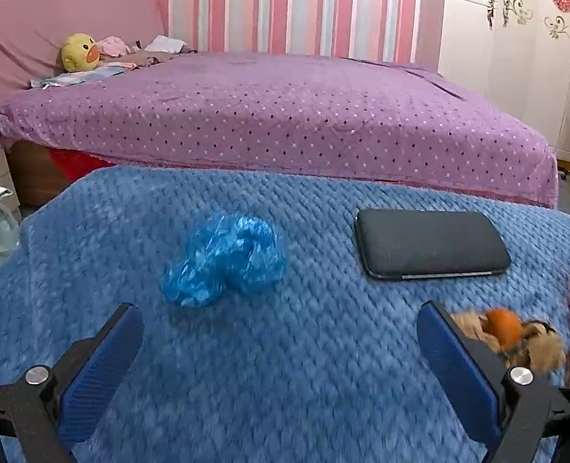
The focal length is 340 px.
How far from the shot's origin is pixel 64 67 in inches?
53.09

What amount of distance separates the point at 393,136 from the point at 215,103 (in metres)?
0.509

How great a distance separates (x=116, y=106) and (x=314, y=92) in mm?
634

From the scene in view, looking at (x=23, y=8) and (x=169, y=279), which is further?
(x=23, y=8)

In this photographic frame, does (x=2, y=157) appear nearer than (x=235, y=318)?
No

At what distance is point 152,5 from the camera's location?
7.430 ft

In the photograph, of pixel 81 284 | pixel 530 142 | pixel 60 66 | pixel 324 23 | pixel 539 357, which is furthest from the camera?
pixel 324 23

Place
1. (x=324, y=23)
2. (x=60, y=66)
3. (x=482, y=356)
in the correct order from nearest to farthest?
(x=482, y=356)
(x=60, y=66)
(x=324, y=23)

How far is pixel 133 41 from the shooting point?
79.82 inches

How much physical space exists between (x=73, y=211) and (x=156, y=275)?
14.8 cm

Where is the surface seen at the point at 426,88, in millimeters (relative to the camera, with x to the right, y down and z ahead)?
(603, -593, 1242)

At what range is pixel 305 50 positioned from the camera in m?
2.506

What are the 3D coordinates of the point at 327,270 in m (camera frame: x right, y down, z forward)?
(0.035, 0.033, 0.279)

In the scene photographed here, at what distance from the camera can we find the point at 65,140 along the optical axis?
0.955m

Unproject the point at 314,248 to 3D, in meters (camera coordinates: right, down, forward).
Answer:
(0.027, 0.015, 0.300)

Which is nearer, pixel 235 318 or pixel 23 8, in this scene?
pixel 235 318

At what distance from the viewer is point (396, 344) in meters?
0.221

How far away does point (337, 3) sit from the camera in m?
2.249

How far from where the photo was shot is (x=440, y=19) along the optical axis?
1.788 meters

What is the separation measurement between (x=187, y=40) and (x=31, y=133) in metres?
2.073

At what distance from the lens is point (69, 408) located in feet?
0.193

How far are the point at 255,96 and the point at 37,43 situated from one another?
1.311 metres

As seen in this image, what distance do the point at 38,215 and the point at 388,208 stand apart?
38.4 centimetres
